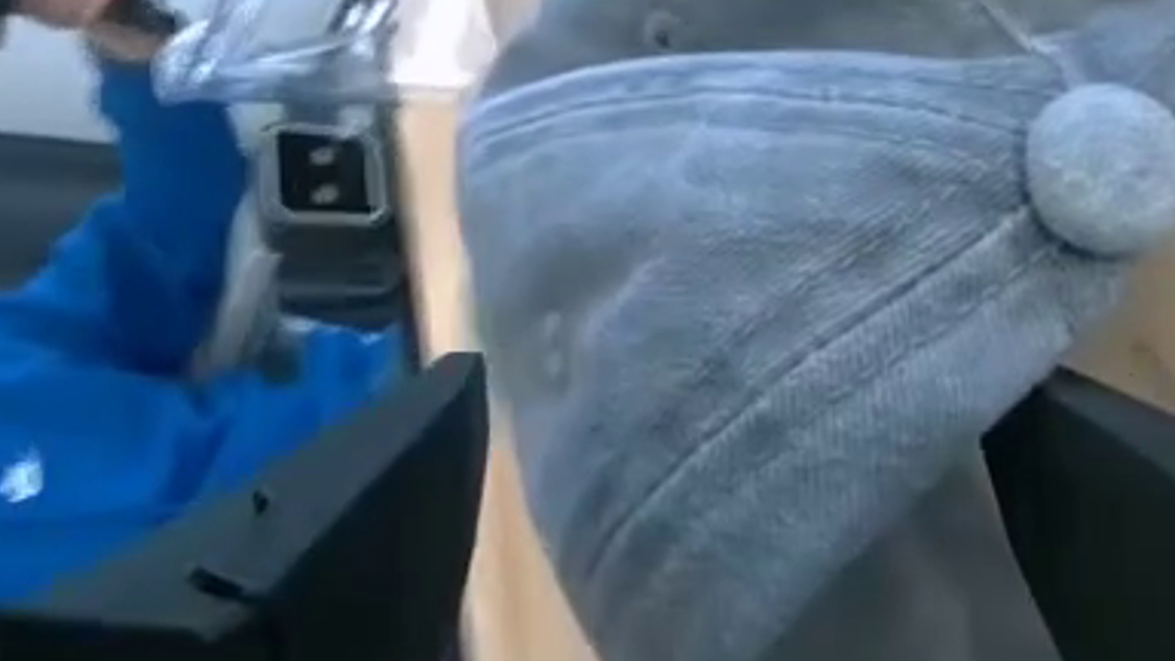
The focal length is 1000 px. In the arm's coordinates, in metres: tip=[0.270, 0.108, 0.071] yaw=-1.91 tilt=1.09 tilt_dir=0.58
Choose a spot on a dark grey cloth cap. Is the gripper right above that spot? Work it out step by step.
Dark grey cloth cap: at (833, 130)
Spot straight below the gripper: (751, 387)
Offset right in the picture ≈ 0.014 m
Offset up in the picture ≈ 0.026 m
Picture right, in the arm's axes = (cos(yaw), sin(yaw)) = (cos(-1.91), sin(-1.91)) = (-0.333, -0.943)
Picture up, in the arm's axes = (-sin(yaw), cos(yaw)) = (0.943, -0.333)
Move = offset right × picture right + offset up × picture up = 0.014 × (-0.333, -0.943) + 0.026 × (0.943, -0.333) = (0.020, -0.022) m
Goal = tip + move = (0.270, 0.108) + (0.020, -0.022) = (0.290, 0.086) m
Distance to move = √(0.020² + (-0.022)²) = 0.030 m
Lined up (within 0.02 m)? 0.030 ≥ 0.02, so no
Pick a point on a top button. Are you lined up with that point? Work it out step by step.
Top button: at (1112, 160)
Spot straight below the gripper: (751, 387)
Offset right in the picture ≈ 0.034 m
Offset up in the picture ≈ 0.021 m
Picture right, in the arm's axes = (cos(yaw), sin(yaw)) = (cos(-1.91), sin(-1.91)) = (-0.333, -0.943)
Picture up, in the arm's axes = (-sin(yaw), cos(yaw)) = (0.943, -0.333)
Move = offset right × picture right + offset up × picture up = 0.034 × (-0.333, -0.943) + 0.021 × (0.943, -0.333) = (0.008, -0.039) m
Goal = tip + move = (0.270, 0.108) + (0.008, -0.039) = (0.278, 0.069) m
Distance to move = √(0.008² + (-0.039)²) = 0.040 m
Lined up (within 0.02 m)? 0.040 ≥ 0.02, so no
